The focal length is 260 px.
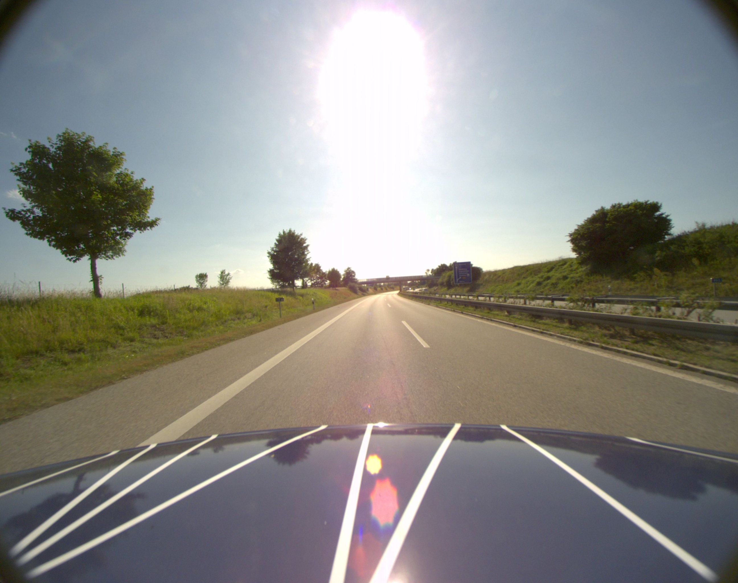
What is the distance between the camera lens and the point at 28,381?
6088mm

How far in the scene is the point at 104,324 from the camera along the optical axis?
9.66 meters

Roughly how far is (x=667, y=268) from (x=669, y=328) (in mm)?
25817

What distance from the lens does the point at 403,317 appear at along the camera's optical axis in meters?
15.9

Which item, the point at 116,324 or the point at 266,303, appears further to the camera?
the point at 266,303

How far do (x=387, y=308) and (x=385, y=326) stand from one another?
38.4ft

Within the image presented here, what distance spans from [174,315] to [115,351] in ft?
13.4

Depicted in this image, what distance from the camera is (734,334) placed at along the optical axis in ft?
16.7

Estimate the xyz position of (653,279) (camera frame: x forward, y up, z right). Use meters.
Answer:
(22.57, 1.26, 24.64)

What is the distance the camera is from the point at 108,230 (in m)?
11.8

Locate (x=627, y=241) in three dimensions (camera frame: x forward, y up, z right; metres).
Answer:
(27.28, 5.59, 27.04)

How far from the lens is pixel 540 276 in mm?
39158

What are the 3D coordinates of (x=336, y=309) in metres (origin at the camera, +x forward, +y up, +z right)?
(24.19, -1.37, -3.19)

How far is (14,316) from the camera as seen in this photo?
25.7 ft

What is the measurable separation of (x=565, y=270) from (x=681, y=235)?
38.8 feet

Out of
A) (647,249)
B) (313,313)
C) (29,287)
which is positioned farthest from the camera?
(647,249)

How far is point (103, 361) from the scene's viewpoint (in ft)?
25.5

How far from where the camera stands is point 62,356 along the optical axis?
7293 mm

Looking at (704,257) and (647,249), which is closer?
(704,257)

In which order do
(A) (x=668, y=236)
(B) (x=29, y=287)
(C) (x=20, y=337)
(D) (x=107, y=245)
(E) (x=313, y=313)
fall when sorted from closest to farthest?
1. (C) (x=20, y=337)
2. (B) (x=29, y=287)
3. (D) (x=107, y=245)
4. (E) (x=313, y=313)
5. (A) (x=668, y=236)

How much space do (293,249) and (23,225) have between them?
28814 mm

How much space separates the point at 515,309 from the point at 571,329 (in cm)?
264
